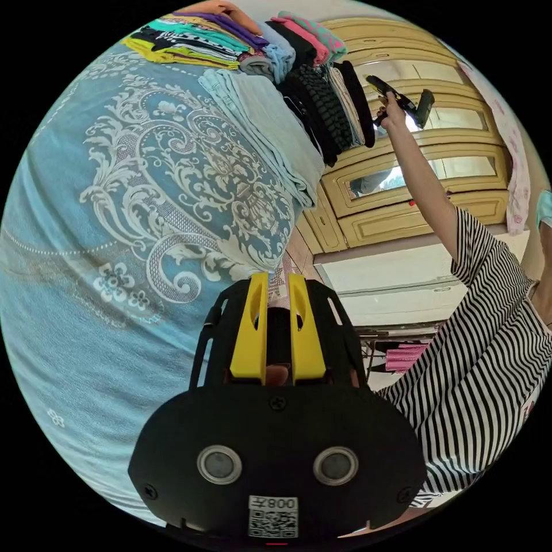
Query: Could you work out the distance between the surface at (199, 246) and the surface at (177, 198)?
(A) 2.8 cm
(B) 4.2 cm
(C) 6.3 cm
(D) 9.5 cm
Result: C
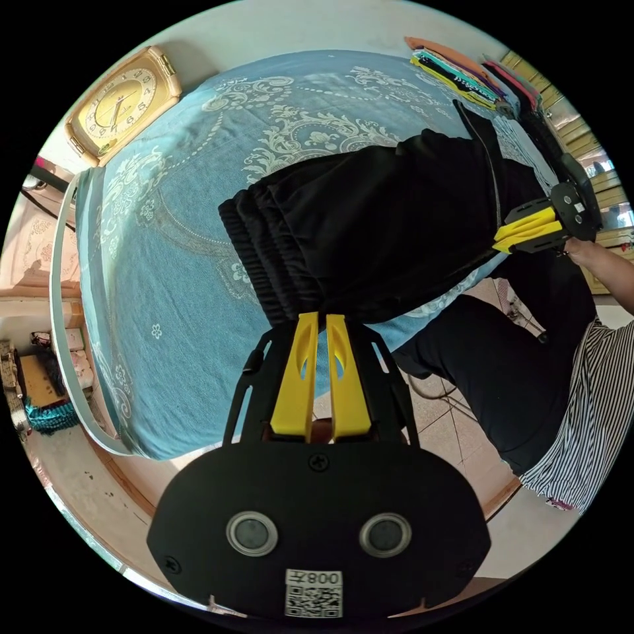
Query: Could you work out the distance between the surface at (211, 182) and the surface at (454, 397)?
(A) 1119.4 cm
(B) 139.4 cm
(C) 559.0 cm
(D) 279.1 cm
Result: B
